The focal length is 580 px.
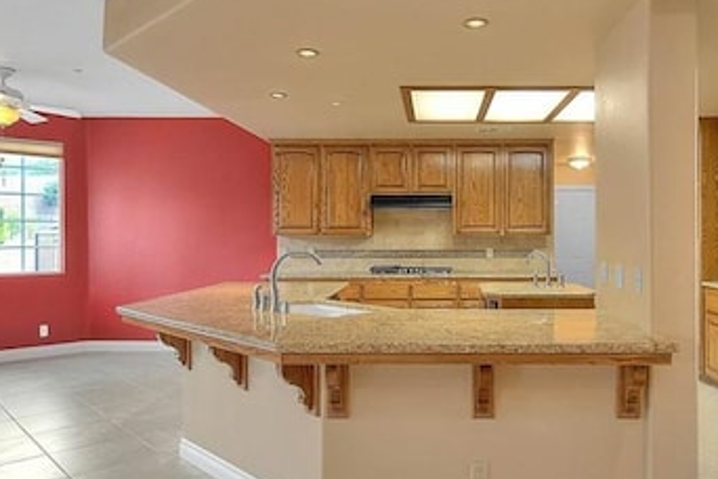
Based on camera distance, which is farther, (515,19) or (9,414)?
(9,414)

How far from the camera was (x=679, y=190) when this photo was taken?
2.23 m

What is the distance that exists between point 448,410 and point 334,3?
1.81 metres

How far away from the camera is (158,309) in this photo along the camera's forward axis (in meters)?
3.20

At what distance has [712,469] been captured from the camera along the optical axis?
3.03 m

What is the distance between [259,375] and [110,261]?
4.52 metres

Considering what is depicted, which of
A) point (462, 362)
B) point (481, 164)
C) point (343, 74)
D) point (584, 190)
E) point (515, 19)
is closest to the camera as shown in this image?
point (462, 362)

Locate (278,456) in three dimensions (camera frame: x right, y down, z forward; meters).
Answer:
(-0.36, 1.04, 2.86)

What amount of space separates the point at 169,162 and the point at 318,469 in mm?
4940

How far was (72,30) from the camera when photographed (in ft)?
12.9

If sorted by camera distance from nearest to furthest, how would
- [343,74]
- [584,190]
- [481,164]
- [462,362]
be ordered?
[462,362], [343,74], [481,164], [584,190]

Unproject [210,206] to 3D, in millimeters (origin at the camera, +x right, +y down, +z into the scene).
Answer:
(-1583, -370, 6730)

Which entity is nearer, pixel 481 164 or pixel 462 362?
pixel 462 362

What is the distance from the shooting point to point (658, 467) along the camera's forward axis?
7.42 feet

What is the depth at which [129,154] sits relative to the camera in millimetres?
6824

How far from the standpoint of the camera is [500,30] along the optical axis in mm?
2696

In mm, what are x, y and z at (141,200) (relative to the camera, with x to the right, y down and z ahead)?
(-2342, -440, 6827)

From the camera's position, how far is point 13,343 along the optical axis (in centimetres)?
654

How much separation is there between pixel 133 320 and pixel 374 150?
3337 millimetres

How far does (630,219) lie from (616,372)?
2.22 feet

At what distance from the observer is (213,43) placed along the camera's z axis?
3.07 metres

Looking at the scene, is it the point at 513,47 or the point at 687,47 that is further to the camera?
the point at 513,47

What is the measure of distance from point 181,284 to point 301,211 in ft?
5.65
